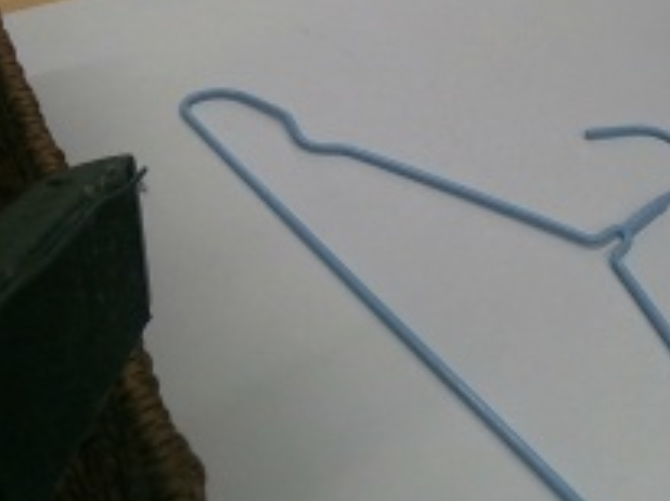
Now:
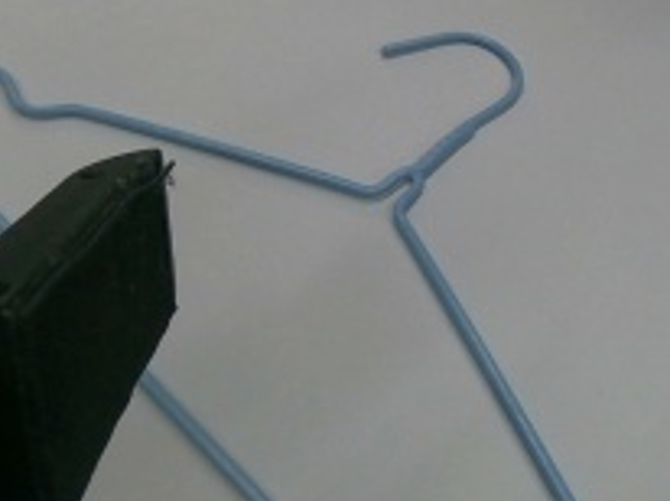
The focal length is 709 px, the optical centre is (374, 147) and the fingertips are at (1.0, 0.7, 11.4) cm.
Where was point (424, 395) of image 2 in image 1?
[652, 400]
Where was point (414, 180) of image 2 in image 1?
[624, 236]
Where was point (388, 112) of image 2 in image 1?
[595, 181]
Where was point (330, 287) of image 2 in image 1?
[566, 310]
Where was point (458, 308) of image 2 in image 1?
out of view
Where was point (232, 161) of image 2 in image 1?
[476, 203]
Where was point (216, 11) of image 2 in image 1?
[446, 86]
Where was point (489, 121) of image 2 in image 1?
out of view
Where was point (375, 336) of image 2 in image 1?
[607, 351]
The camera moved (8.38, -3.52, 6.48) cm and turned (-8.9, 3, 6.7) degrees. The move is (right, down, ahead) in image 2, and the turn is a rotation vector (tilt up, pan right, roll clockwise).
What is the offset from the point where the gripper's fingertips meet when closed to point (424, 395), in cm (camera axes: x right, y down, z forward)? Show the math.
Match in image 1: (652, 400)
Lens distortion: small
With the camera's turn undone = (652, 400) rotated by (8.9, -3, -6.7) degrees = (620, 249)
Shift in x = 620 - 424 = 196 px
Pixels from centre = 620 - 374 = 246 px
Depth = (focal length · move right - pixels from centre · move ahead) / shift = (709 · 8.38 - 246 · 6.48) / 196 = (5941.42 - 1594.08) / 196 = 4347.34 / 196 = 22.2 cm
Right of the camera = (x - centre x) · depth / focal length = (424 - 374) · 22.2 / 709 = 1.6 cm
Down from the camera = (y - centre y) · depth / focal length = (395 - 147) · 22.2 / 709 = 7.8 cm
From the fingertips = (right, down, depth) - fingertips = (1.6, 7.8, 22.2) - (1.0, 0.7, 11.4) = (0.6, 7.1, 10.8) cm
Between the fingers? no
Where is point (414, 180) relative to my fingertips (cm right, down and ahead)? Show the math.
Match in image 1: (624, 236)
Lens distortion: small
With the camera's turn undone = (624, 236) rotated by (8.9, -3, -6.7) degrees = (584, 98)
Shift in x = 584 - 414 = 170 px
Pixels from centre = 584 - 374 = 210 px
Depth = (focal length · move right - pixels from centre · move ahead) / shift = (709 · 8.38 - 210 · 6.48) / 170 = (5941.42 - 1360.8) / 170 = 4580.62 / 170 = 26.9 cm
Right of the camera = (x - centre x) · depth / focal length = (414 - 374) · 26.9 / 709 = 1.5 cm
Down from the camera = (y - centre y) · depth / focal length = (180 - 147) · 26.9 / 709 = 1.3 cm
From the fingertips = (right, down, depth) - fingertips = (1.5, 1.3, 26.9) - (1.0, 0.7, 11.4) = (0.5, 0.6, 15.5) cm
Between the fingers? no
